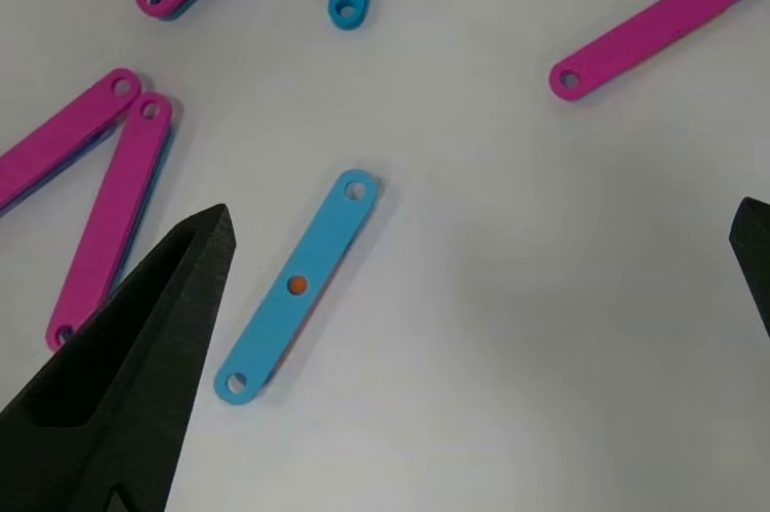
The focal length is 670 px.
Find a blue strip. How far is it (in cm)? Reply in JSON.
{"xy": [269, 333], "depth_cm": 29.6}
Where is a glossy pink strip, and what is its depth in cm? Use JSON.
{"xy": [91, 113], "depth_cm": 31.8}
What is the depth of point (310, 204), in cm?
31.8
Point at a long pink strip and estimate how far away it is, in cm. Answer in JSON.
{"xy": [127, 179], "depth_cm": 31.2}
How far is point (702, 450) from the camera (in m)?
0.29
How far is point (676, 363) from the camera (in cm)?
29.6
